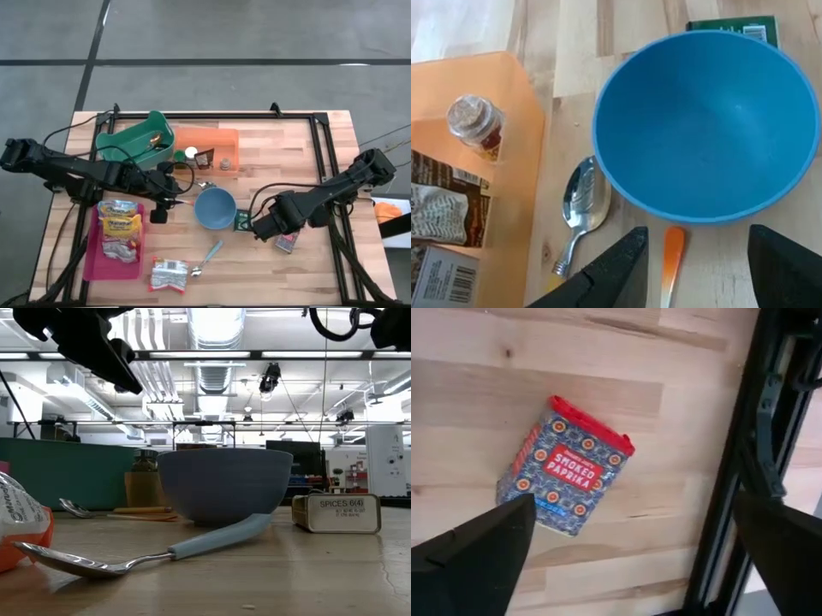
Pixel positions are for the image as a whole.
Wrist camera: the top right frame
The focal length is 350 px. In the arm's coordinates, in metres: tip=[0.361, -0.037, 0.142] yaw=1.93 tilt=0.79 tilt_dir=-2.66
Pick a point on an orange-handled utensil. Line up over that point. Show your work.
Orange-handled utensil: at (666, 283)
Going straight down, the gripper lands at: (708, 296)
Error right in the image ≈ -0.030 m
Error up in the image ≈ 0.009 m
Image right, in the arm's axes = (cos(yaw), sin(yaw)) = (cos(1.93), sin(1.93)) = (-0.352, 0.936)
Image up, in the arm's axes = (-sin(yaw), cos(yaw)) = (-0.936, -0.352)
Move = error right * image right + error up * image up = -0.030 * (-0.352, 0.936) + 0.009 * (-0.936, -0.352) = (0.002, -0.031) m
Goal = tip + move = (0.361, -0.037) + (0.002, -0.031) = (0.363, -0.068) m
Distance to move = sqrt(0.002^2 + (-0.031)^2) = 0.031 m
Already lined up (within 0.02 m)? 0.031 >= 0.02, so no
